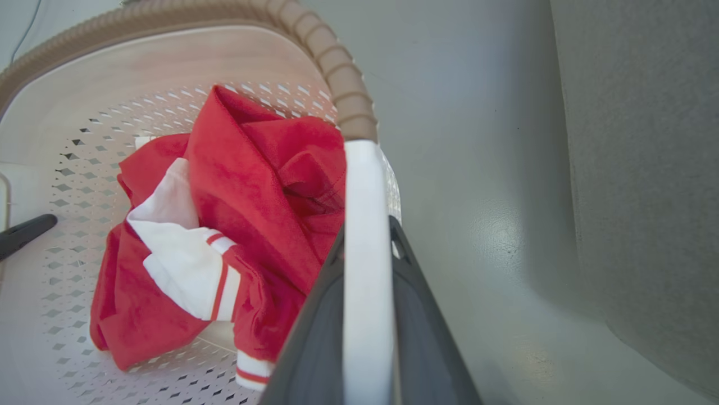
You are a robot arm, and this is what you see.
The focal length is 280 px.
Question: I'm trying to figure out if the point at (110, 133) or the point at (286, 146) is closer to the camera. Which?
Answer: point at (286, 146)

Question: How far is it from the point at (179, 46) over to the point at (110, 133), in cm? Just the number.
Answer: 12.9

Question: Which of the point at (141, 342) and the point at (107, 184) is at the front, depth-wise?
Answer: point at (141, 342)

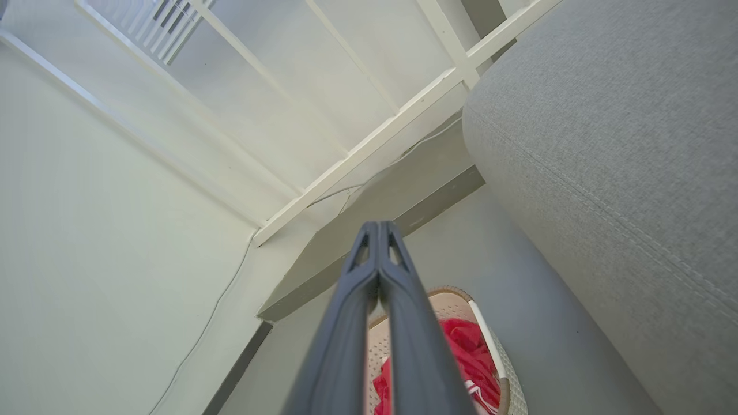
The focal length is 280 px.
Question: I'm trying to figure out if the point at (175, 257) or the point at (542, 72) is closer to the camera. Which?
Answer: point at (542, 72)

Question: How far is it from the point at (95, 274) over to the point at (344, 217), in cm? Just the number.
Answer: 72.5

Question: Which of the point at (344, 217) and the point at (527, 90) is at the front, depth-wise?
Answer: point at (527, 90)

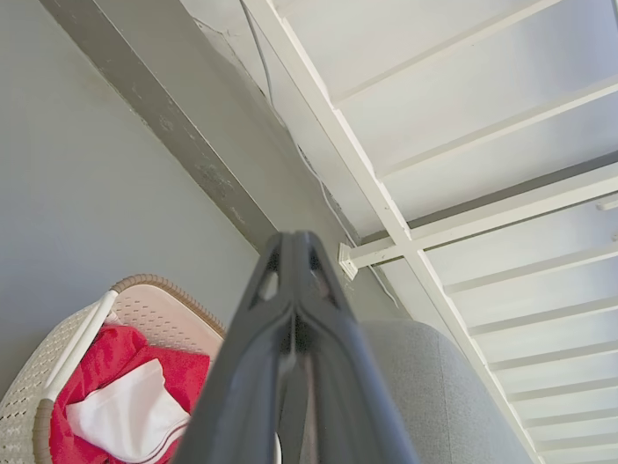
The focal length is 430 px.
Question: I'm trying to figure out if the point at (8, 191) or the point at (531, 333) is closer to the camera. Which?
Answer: point at (8, 191)

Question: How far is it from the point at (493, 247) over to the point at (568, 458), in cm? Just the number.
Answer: 90.0

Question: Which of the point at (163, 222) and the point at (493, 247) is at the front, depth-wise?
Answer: point at (163, 222)

